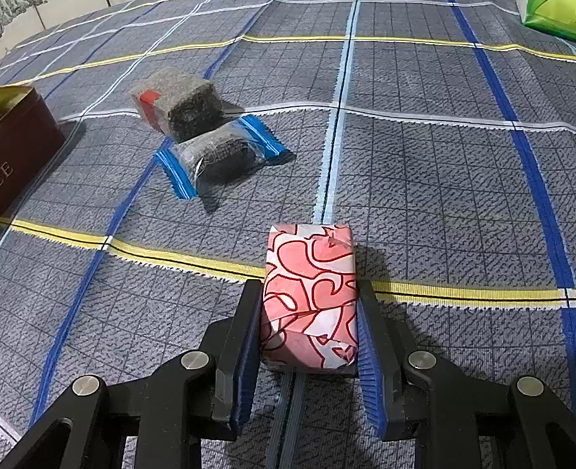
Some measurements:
Question: Measure how far the point at [34, 177] and the point at [323, 450] are from each other. (Unit: mm) No need to be exact. Answer in JSON.
Answer: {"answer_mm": 257}

Question: Which lies at a shorter distance from the camera: the point at [34, 177] or the point at [568, 164]? Answer in JSON.
Answer: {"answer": "point at [568, 164]"}

Question: Hey, which is nearer the camera, the point at [72, 55] or the point at [378, 120]? Answer in JSON.
Answer: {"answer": "point at [378, 120]"}

Question: Checking: how far is the point at [323, 450] from my camera right now in mm? No need to be exact. Answer in JSON.
Answer: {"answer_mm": 102}

Question: What depth does the camera see the point at [66, 250] at in mm? No need to be exact. Answer in JSON.
Answer: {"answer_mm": 172}

Question: Looking at this photo, what's the depth of the point at [565, 99] in mm? No need to be exact. Answer in JSON.
Answer: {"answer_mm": 181}

